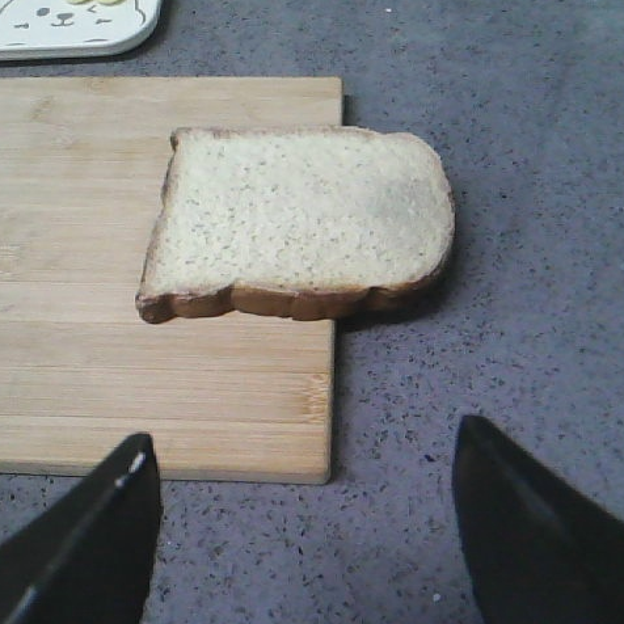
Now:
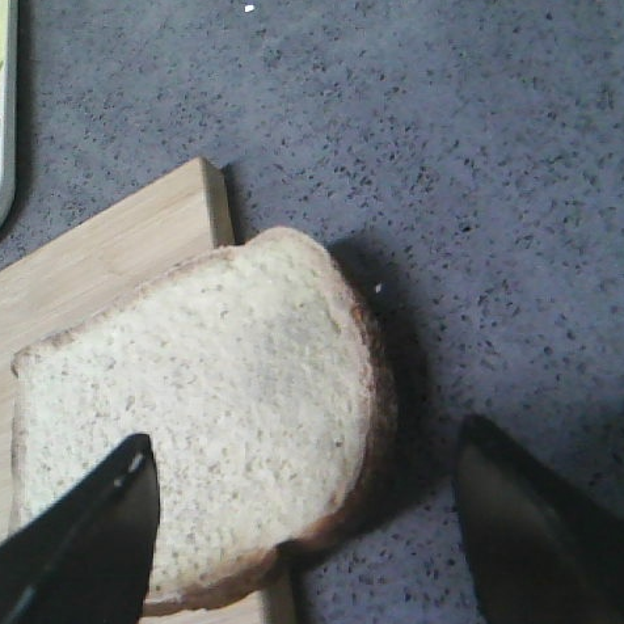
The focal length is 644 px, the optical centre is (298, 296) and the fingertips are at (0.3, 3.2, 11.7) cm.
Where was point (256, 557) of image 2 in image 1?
[355, 289]
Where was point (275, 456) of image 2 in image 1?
[379, 247]
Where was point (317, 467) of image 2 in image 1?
[406, 260]
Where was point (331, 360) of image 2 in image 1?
[428, 213]
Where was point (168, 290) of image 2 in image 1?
[319, 137]
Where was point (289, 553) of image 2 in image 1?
[367, 301]
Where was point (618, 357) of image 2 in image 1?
[569, 286]
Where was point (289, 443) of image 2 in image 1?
[389, 244]
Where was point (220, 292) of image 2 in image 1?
[358, 153]
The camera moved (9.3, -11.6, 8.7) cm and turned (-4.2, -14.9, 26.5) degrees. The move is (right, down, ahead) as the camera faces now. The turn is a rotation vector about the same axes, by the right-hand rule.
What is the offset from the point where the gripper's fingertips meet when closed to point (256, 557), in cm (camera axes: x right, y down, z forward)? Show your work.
Same point in image 1: (355, 289)
Lens distortion: small
With the camera's turn undone = (355, 289) rotated by (4.2, 14.9, -26.5) degrees = (505, 175)
Parallax in y = 175 − 557 = -382 px
Pixels from centre = 175 − 296 = -121 px
Depth = (focal length × move down − pixels from centre × move ahead) ÷ parallax = (644 × (-11.6) − (-121) × 8.7) ÷ (-382) = (-7470.4 − (-1052.7)) ÷ (-382) = -6417.7 ÷ (-382) = 16.8 cm
Right of the camera = (x − centre x) × depth ÷ focal length = (256 − 298) × 16.8 ÷ 644 = -1.1 cm
Down from the camera = (y − centre y) × depth ÷ focal length = (557 − 296) × 16.8 ÷ 644 = 6.8 cm
Offset = (right, down, depth) − fingertips = (-1.1, 6.8, 16.8) − (0.3, 3.2, 11.7) = (-1.4, 3.6, 5.1) cm
Between the fingers? no
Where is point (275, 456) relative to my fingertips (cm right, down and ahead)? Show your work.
Same point in image 1: (379, 247)
Lens distortion: small
With the camera's turn undone = (379, 247) rotated by (4.2, 14.9, -26.5) degrees = (509, 122)
Parallax in y = 122 − 456 = -334 px
Pixels from centre = 122 − 296 = -174 px
Depth = (focal length × move down − pixels from centre × move ahead) ÷ parallax = (644 × (-11.6) − (-174) × 8.7) ÷ (-334) = (-7470.4 − (-1513.8)) ÷ (-334) = -5956.6 ÷ (-334) = 17.8 cm
Right of the camera = (x − centre x) × depth ÷ focal length = (275 − 298) × 17.8 ÷ 644 = -0.6 cm
Down from the camera = (y − centre y) × depth ÷ focal length = (456 − 296) × 17.8 ÷ 644 = 4.4 cm
Offset = (right, down, depth) − fingertips = (-0.6, 4.4, 17.8) − (0.3, 3.2, 11.7) = (-0.9, 1.2, 6.1) cm
Between the fingers? no
